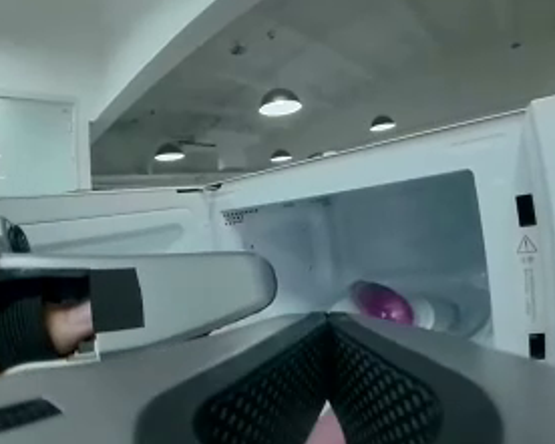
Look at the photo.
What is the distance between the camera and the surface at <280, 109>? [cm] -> Its depth is about 336.6 cm.
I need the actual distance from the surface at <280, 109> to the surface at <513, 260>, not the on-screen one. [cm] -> 346.0 cm
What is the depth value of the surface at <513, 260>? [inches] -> It's roughly 6.9 in from the lens.
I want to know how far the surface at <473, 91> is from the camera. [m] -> Close to 4.000 m.
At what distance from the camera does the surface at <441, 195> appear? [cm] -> 43.3 cm, roughly.
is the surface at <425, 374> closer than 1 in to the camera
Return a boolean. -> False
